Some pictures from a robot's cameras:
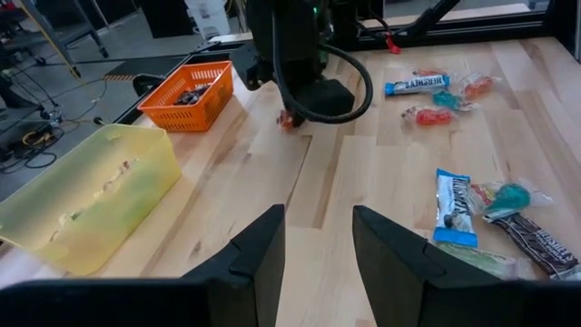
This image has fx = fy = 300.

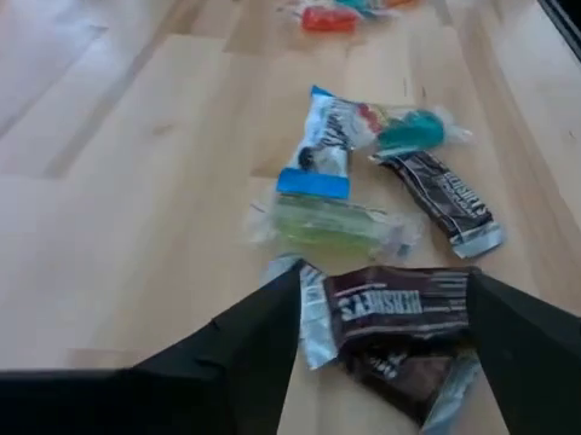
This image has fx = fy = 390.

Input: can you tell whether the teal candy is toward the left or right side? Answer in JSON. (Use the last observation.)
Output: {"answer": "right"}
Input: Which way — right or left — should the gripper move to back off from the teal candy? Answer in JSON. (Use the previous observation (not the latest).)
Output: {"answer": "left"}
